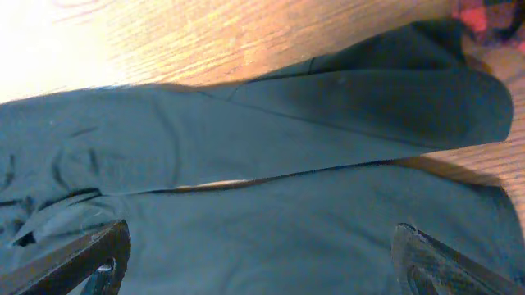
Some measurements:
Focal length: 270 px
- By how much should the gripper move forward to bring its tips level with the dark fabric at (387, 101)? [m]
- 0.105m
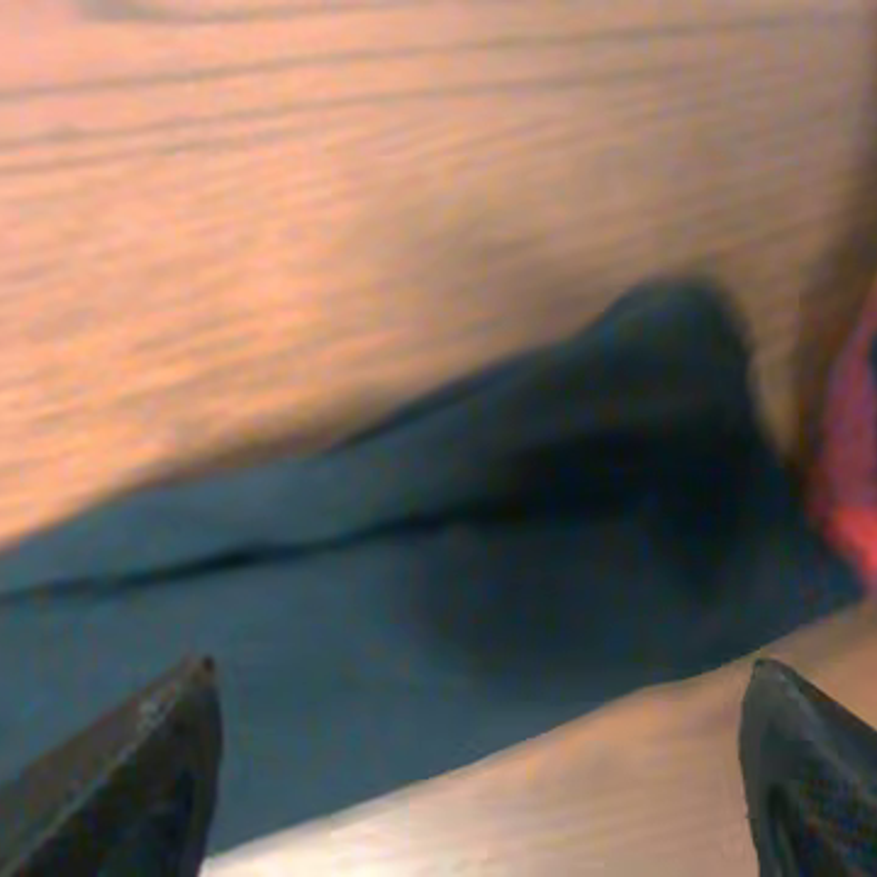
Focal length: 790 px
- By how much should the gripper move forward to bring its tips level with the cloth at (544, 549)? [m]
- 0.099m
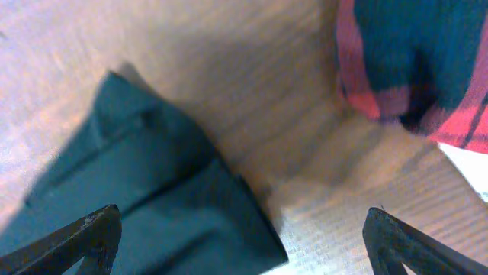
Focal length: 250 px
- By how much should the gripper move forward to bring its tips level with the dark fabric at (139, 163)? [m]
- 0.065m
